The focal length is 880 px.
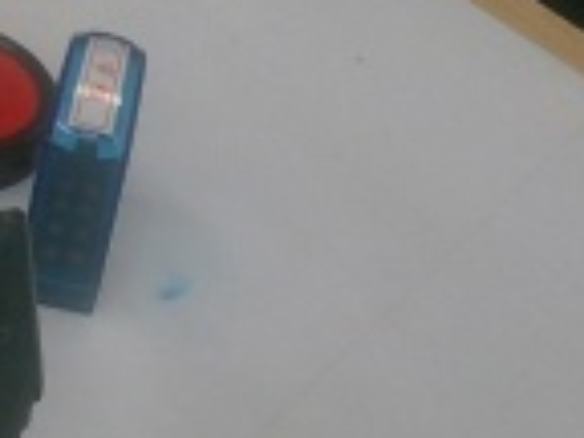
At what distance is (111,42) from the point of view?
22.2cm

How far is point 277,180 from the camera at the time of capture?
29.5 cm

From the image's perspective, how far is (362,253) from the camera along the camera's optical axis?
28.3cm

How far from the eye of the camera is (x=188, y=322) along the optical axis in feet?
0.781

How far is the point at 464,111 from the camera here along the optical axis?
36.8 centimetres

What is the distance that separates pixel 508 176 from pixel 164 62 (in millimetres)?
139

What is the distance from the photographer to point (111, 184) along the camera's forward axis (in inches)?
7.90

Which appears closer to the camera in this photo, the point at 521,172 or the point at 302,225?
the point at 302,225

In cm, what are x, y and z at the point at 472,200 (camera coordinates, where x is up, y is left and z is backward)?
(0.7, -6.6, -32.4)

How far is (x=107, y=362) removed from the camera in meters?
0.220

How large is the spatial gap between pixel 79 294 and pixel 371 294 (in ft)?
0.297

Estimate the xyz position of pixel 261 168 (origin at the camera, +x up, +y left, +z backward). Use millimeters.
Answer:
(17, 10, -296)

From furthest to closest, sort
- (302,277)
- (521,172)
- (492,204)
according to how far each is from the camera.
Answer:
(521,172), (492,204), (302,277)

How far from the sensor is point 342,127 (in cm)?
33.0

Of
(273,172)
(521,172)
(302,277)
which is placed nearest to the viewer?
(302,277)

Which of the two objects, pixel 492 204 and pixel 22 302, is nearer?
pixel 22 302

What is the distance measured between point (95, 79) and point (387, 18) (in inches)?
8.82

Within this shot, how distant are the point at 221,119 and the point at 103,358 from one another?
0.378 ft

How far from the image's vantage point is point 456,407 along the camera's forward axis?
248mm

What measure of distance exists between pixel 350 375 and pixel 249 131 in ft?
0.340

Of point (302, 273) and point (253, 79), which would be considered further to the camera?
point (253, 79)

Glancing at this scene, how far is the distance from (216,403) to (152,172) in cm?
8.6

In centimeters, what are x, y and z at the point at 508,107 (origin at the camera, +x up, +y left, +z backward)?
(4.8, -9.4, -38.2)
